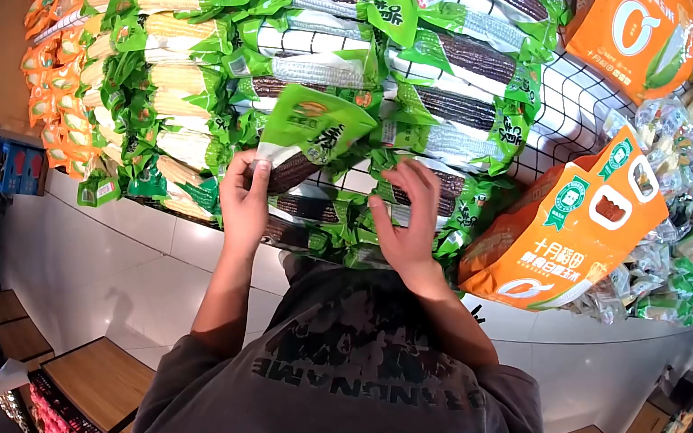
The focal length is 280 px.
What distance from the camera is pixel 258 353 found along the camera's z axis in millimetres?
237

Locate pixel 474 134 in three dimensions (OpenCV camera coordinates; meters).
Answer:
(0.196, -0.122, 0.374)

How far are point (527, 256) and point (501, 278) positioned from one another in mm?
71

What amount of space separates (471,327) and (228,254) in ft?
1.168

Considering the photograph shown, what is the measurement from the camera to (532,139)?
0.419 m

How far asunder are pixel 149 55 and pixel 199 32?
0.366 feet

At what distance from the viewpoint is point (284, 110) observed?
23.6 cm

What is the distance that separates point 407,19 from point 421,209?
23.1 cm

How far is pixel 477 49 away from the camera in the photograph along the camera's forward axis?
290 millimetres

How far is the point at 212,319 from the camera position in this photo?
33.9cm

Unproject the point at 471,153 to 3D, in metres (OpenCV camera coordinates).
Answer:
(0.192, -0.095, 0.384)

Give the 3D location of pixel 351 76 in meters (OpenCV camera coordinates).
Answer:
(0.009, -0.199, 0.357)

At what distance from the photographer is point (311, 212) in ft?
1.757

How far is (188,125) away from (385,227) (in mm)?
394

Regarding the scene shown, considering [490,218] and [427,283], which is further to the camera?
[490,218]

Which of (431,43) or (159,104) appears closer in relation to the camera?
(431,43)

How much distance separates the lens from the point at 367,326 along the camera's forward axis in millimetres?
327

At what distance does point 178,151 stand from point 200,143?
0.060 metres

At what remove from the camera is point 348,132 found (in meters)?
0.247

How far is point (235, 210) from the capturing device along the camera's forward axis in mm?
328

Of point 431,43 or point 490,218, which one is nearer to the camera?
point 431,43
